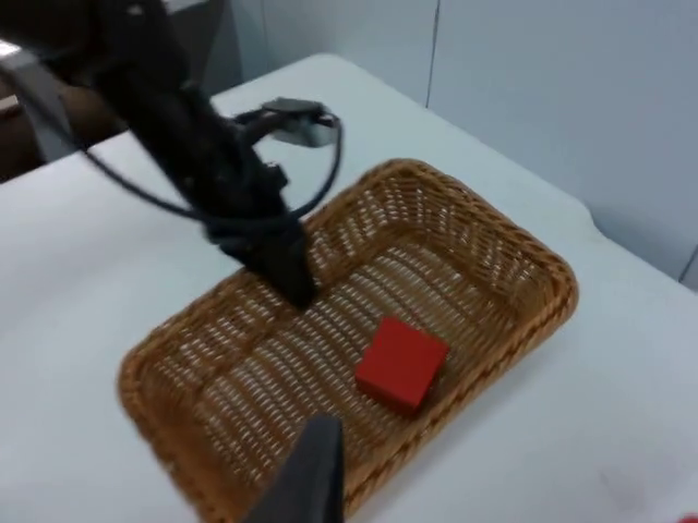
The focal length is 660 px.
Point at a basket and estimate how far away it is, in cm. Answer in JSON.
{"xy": [480, 223], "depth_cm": 61.1}
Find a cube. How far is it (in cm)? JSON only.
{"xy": [400, 363], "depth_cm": 56.0}
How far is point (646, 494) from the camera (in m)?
0.555
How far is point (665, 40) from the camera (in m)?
0.639
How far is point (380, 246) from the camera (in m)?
0.684
